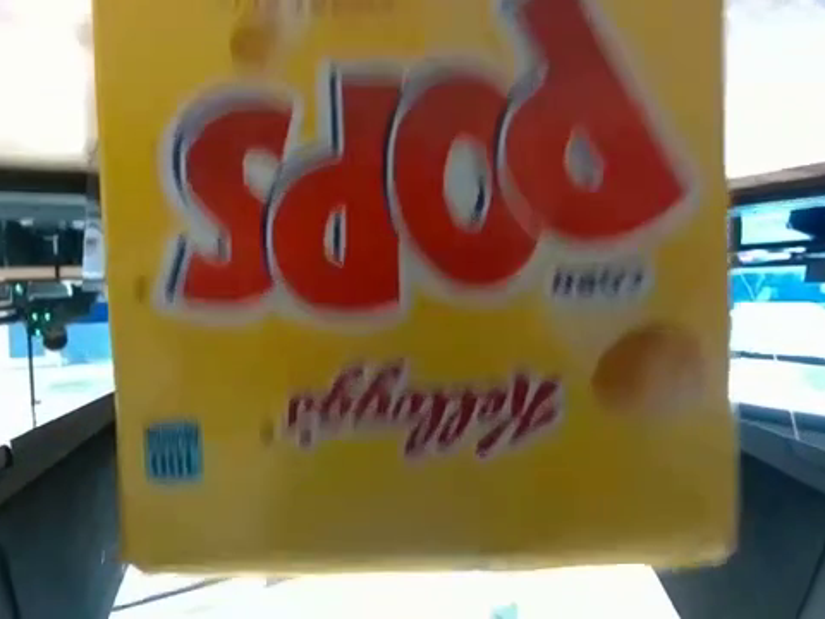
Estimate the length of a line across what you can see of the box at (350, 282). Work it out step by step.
Physical span ≈ 7.4 cm
Edge pixels: (108, 287), (725, 276)
Span in the image = sqrt((725 - 108)^2 + (287 - 276)^2) = 617 px
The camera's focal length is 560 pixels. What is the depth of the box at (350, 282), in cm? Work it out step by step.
Depth = focal length * physical span / span in the image = 560 * 7.4 / 617 = 6.7 cm
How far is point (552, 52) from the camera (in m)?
0.066
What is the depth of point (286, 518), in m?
0.068
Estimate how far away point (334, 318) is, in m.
0.067
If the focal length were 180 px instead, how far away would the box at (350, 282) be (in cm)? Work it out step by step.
Depth = focal length * physical span / span in the image = 180 * 7.4 / 617 = 2.2 cm
